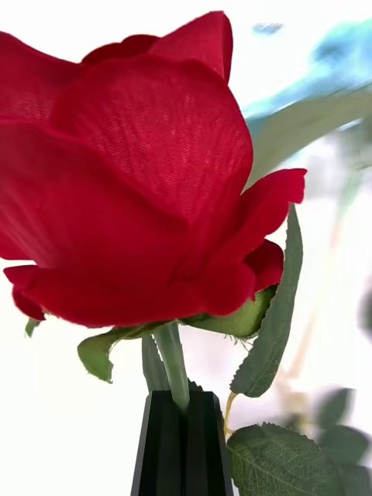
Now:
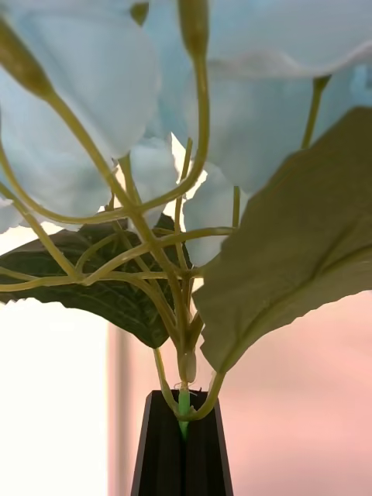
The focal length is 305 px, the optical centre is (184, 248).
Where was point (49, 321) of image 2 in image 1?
out of view
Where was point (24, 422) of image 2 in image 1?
out of view
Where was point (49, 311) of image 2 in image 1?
out of view
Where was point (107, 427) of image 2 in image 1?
out of view
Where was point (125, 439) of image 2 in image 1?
out of view
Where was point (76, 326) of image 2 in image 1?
out of view
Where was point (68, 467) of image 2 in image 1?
out of view
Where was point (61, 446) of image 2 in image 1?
out of view
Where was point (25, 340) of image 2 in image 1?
out of view
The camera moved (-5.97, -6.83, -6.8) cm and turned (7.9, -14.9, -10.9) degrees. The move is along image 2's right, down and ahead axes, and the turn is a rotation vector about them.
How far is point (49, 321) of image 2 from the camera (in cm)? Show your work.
Same point in image 1: out of view, so can't triangulate
Depth ≈ 30.1 cm
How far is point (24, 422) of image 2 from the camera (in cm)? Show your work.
Same point in image 1: out of view, so can't triangulate
Depth ≈ 28.6 cm
